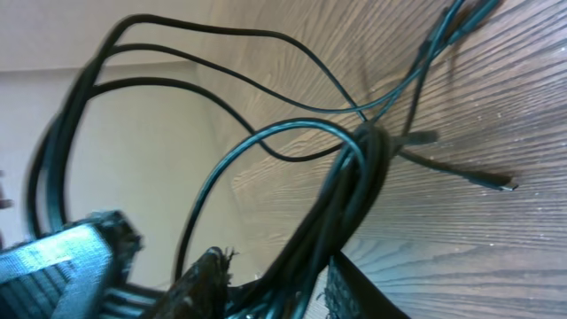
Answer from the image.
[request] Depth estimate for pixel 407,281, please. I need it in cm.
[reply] Pixel 407,281 sits about 31.8 cm away.
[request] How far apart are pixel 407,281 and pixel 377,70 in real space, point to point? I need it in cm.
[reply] Straight line: 23.1 cm.
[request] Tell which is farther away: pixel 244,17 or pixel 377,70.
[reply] pixel 244,17
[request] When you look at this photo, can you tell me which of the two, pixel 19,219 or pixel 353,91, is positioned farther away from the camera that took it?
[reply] Pixel 19,219 is farther.
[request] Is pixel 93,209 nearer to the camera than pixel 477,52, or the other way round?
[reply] It's pixel 477,52.
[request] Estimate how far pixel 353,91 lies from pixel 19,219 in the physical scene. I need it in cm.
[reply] I'd say 85.5 cm.
